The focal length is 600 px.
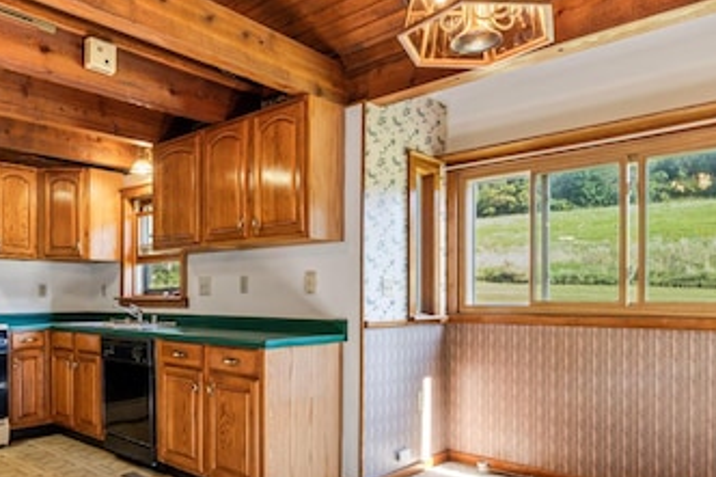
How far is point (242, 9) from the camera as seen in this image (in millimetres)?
3554

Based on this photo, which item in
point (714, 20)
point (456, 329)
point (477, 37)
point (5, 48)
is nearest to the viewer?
point (477, 37)

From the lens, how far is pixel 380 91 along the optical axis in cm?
361

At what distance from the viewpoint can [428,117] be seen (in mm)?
4298

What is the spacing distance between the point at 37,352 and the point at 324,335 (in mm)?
2692

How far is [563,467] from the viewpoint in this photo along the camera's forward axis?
150 inches

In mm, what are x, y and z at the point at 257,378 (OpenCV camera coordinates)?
(-543, 753, 3093)

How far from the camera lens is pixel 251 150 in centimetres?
381

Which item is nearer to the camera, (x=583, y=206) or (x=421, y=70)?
(x=421, y=70)

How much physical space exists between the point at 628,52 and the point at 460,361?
212 centimetres

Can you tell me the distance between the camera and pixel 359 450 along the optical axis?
3478 mm

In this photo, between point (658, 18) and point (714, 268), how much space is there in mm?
1514

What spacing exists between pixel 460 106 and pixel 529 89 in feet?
1.57

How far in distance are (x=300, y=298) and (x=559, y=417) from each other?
179cm

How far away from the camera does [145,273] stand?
5.29 m

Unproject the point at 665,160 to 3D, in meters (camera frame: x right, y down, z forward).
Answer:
(1.72, -0.41, 3.75)

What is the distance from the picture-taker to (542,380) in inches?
155

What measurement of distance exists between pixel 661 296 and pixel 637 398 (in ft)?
1.97

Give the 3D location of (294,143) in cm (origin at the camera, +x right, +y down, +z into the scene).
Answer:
(-39, -54, 359)

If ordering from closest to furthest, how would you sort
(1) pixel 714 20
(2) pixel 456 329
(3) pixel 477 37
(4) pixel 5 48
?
(3) pixel 477 37 < (4) pixel 5 48 < (1) pixel 714 20 < (2) pixel 456 329

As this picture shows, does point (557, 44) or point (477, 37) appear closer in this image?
point (477, 37)

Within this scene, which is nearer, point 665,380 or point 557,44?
point 557,44

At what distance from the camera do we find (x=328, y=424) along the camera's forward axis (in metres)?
3.48
